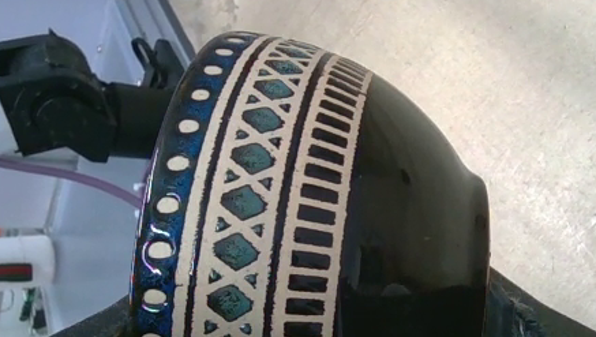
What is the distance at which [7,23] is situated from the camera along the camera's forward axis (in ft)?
2.35

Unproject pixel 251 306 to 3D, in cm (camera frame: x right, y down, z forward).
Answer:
(-0.7, 2.2, 9.4)

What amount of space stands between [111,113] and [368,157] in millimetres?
394

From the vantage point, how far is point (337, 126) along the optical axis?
10.7 cm

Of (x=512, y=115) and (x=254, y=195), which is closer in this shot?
(x=254, y=195)

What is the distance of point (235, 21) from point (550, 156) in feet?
1.00

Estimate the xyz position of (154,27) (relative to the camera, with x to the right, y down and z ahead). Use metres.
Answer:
(-0.142, -0.139, 0.610)

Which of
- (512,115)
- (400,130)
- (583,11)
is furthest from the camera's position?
(512,115)

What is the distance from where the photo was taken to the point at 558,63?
0.24m

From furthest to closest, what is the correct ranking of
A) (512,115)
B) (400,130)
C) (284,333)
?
(512,115)
(400,130)
(284,333)

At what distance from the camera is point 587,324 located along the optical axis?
0.712ft

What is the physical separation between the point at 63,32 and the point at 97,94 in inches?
13.68

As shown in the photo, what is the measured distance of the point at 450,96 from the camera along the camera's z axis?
11.21 inches

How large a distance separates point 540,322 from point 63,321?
0.89m

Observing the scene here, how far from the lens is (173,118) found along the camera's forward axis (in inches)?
4.13

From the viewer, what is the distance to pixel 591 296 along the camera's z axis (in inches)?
8.52

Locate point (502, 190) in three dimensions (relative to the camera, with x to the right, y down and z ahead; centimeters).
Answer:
(9.0, 1.0, 25.5)

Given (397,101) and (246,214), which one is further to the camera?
(397,101)

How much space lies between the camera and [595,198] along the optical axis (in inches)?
8.61

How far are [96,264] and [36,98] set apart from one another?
1.238ft

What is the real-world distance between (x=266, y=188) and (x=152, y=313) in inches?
1.06

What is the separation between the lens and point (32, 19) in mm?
724

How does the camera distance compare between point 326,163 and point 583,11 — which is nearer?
point 326,163
